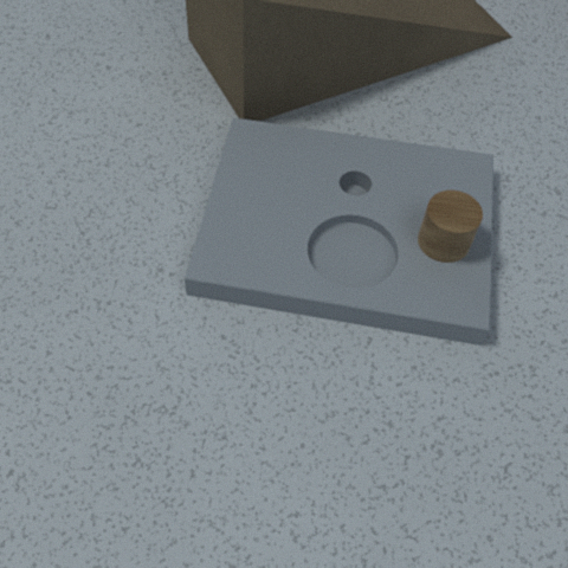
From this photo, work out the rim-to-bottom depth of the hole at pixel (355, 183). 0.9 centimeters
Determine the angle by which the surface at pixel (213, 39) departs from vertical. 0°
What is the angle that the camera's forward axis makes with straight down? 33°
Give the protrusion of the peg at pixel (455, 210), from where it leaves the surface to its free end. 2.0 centimeters
